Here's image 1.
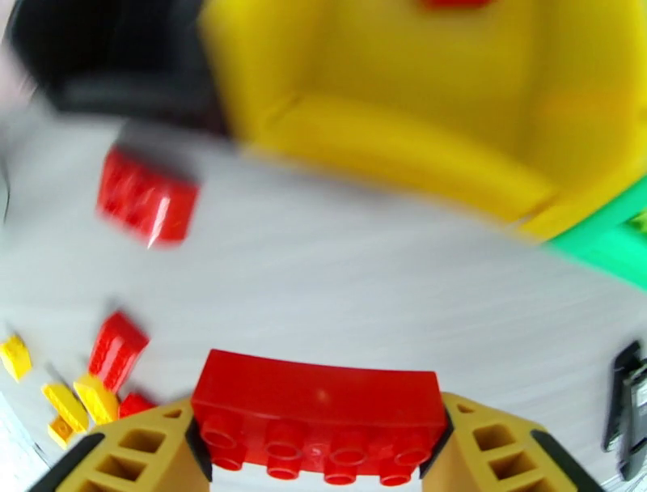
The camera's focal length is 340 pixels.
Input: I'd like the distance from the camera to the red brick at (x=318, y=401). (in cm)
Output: 7.4 cm
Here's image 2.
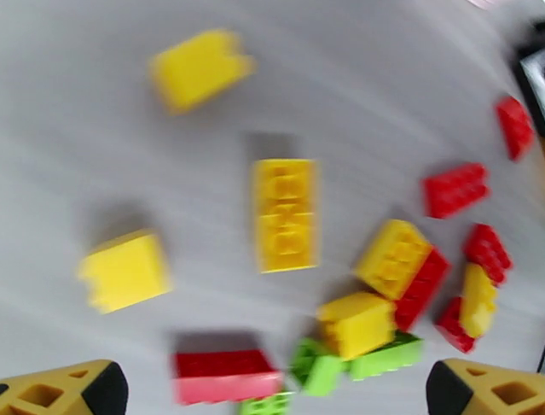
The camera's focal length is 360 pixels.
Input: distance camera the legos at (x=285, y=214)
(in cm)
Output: 20.7 cm
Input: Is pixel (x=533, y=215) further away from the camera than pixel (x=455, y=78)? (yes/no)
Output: Yes
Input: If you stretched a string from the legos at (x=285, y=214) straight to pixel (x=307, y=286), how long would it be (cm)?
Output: 6.0 cm
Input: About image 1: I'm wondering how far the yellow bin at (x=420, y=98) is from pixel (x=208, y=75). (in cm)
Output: 8.4 cm
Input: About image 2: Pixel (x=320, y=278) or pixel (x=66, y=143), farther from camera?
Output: Pixel (x=320, y=278)
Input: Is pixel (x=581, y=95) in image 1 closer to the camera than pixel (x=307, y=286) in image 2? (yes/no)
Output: Yes
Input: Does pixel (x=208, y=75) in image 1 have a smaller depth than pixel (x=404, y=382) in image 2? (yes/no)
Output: Yes
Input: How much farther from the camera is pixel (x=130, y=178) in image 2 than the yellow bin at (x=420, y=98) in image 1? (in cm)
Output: 6.8 cm
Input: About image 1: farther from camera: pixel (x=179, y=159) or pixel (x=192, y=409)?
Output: Pixel (x=179, y=159)
